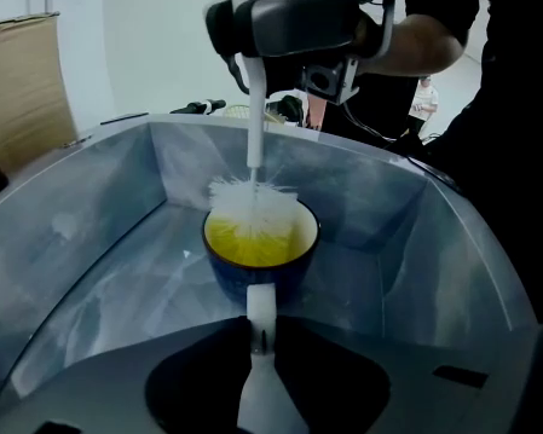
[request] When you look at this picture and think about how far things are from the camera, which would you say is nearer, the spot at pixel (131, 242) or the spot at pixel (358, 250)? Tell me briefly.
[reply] Closer: the spot at pixel (131, 242)
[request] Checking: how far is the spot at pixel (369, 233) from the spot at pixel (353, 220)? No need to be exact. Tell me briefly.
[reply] They're about 3 cm apart.
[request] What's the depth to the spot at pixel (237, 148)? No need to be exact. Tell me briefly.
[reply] It's about 20 cm away.
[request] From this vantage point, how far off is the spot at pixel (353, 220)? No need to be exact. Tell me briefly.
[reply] It's roughly 22 cm from the lens.
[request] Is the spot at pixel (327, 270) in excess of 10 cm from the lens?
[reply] Yes
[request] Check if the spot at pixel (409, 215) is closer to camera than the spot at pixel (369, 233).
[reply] Yes
